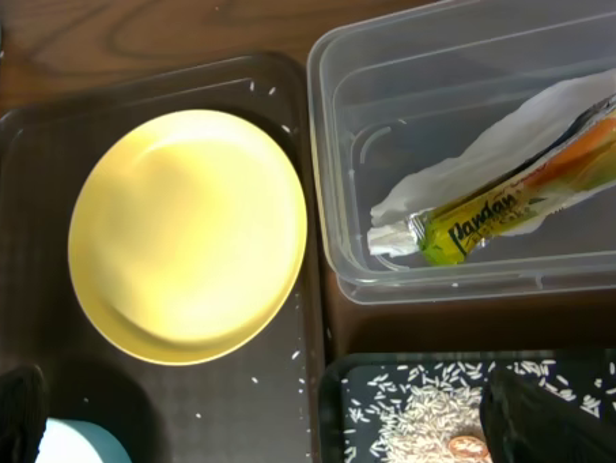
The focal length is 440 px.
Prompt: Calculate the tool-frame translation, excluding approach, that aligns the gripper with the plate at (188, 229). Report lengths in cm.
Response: 5.4 centimetres left and 5.8 centimetres down.

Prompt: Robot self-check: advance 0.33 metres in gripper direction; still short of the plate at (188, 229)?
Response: Nope

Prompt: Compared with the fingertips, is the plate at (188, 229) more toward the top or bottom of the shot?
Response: Top.

